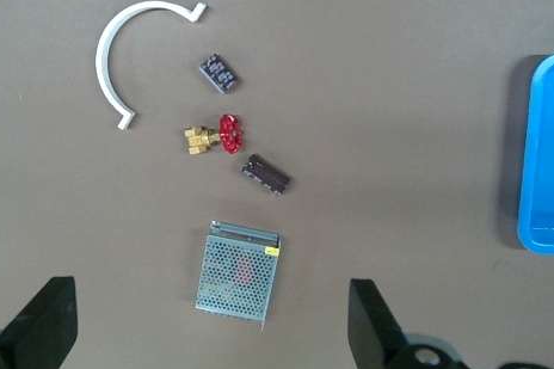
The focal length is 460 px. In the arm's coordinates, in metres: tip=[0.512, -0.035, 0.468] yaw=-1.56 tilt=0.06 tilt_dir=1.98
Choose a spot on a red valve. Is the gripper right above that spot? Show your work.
Red valve: pixel (231, 133)
Spot straight below the gripper: (253, 135)
Gap right in the picture ≈ -0.028 m
Gap up in the picture ≈ 0.009 m
Picture right, in the arm's axes = (cos(yaw), sin(yaw)) = (cos(-1.56), sin(-1.56)) = (0.011, -1.000)
Picture up, in the arm's axes = (-sin(yaw), cos(yaw)) = (1.000, 0.011)
Move = gap right × picture right + gap up × picture up = -0.028 × (0.011, -1.000) + 0.009 × (1.000, 0.011) = (0.009, 0.028) m
Target = tip + move = (0.512, -0.035) + (0.009, 0.028) = (0.521, -0.007) m
Distance to move = √(0.009² + 0.028²) = 0.029 m
Lined up (within 0.02 m)? 0.029 ≥ 0.02, so no
